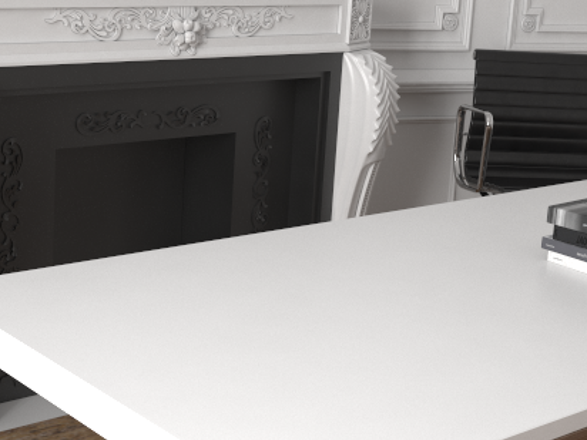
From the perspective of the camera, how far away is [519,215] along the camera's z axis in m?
2.72

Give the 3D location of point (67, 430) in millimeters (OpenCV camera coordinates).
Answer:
(-582, 543, 3294)

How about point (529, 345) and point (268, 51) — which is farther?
point (268, 51)

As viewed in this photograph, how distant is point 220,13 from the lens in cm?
346

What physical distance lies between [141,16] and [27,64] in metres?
0.36

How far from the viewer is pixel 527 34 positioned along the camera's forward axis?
4.58m

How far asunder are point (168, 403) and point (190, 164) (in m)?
2.35

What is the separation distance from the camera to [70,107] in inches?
132

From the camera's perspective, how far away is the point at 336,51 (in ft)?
12.3

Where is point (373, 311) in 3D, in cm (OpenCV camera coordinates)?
(13, 15, 204)

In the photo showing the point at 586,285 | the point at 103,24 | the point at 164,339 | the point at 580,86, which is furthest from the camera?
the point at 580,86

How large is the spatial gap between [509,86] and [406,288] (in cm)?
221

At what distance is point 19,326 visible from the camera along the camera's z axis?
6.15ft

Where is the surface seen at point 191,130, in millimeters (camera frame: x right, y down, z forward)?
(-294, -260, 3633)

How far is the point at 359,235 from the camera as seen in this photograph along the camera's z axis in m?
2.48

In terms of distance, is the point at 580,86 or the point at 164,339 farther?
the point at 580,86

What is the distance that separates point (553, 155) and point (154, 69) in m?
1.59

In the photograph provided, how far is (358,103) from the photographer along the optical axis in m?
3.78

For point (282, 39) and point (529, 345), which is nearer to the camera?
point (529, 345)

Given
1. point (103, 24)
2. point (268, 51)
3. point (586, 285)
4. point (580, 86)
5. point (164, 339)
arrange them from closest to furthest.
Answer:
point (164, 339), point (586, 285), point (103, 24), point (268, 51), point (580, 86)

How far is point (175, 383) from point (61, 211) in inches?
82.4

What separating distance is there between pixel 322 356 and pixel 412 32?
8.90ft

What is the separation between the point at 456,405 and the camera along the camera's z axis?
5.54 feet
